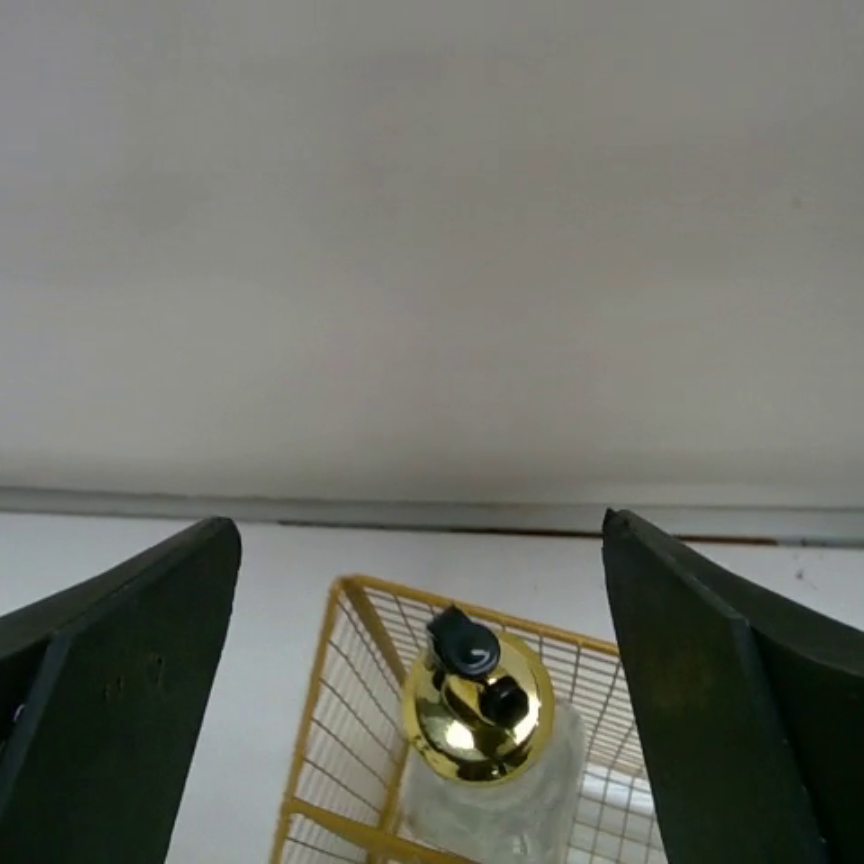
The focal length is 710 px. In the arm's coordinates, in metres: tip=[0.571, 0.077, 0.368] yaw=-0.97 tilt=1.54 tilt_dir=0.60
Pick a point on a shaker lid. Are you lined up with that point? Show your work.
Shaker lid: at (479, 688)
Spot straight below the gripper: (502, 823)
Error right in the image ≈ 0.009 m, after correcting for the viewing angle (in raw pixels, the point is left of the landing spot)
Error up in the image ≈ -0.026 m, after correcting for the viewing angle (in raw pixels, the point is above the landing spot)
Image right, in the arm's axes = (cos(yaw), sin(yaw)) = (cos(-0.97), sin(-0.97)) = (0.565, -0.825)
Image up, in the arm's axes = (-sin(yaw), cos(yaw)) = (0.825, 0.565)
Move = error right × image right + error up × image up = 0.009 × (0.565, -0.825) + (-0.026) × (0.825, 0.565) = (-0.016, -0.022) m
Target = tip + move = (0.571, 0.077) + (-0.016, -0.022) = (0.555, 0.055) m
Length of the move = √((-0.016)² + (-0.022)²) = 0.027 m
Lined up (within 0.02 m)? 0.027 ≥ 0.02, so no
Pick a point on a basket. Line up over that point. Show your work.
Basket: at (362, 607)
Spot straight below the gripper: (502, 823)
Error right in the image ≈ -0.039 m
Error up in the image ≈ 0.038 m
Image right, in the arm's axes = (cos(yaw), sin(yaw)) = (cos(-0.97), sin(-0.97)) = (0.565, -0.825)
Image up, in the arm's axes = (-sin(yaw), cos(yaw)) = (0.825, 0.565)
Move = error right × image right + error up × image up = -0.039 × (0.565, -0.825) + 0.038 × (0.825, 0.565) = (0.009, 0.054) m
Target = tip + move = (0.571, 0.077) + (0.009, 0.054) = (0.580, 0.131) m
Length of the move = √(0.009² + 0.054²) = 0.055 m
Lined up already (within 0.02 m)? 0.055 ≥ 0.02, so no
